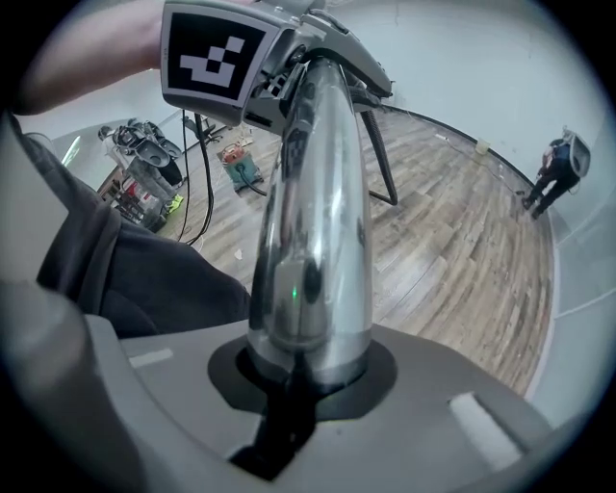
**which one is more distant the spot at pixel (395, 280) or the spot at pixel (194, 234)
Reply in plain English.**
Seen from the camera, of the spot at pixel (395, 280) and the spot at pixel (194, 234) the further one is the spot at pixel (194, 234).

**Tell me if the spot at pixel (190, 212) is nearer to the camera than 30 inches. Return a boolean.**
False

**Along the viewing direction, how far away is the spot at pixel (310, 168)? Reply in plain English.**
From the lens, the spot at pixel (310, 168) is about 2.7 inches away.

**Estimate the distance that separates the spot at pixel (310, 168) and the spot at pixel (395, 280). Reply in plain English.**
The straight-line distance between the spot at pixel (310, 168) and the spot at pixel (395, 280) is 35.9 inches.

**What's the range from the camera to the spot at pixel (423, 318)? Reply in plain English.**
The spot at pixel (423, 318) appears at a camera distance of 24.9 inches.

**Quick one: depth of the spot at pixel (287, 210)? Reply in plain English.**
From the viewpoint of this photo, the spot at pixel (287, 210) is 2.7 inches away.

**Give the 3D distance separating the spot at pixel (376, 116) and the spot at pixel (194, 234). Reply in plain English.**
The spot at pixel (194, 234) lies at a distance from the spot at pixel (376, 116) of about 144.3 inches.

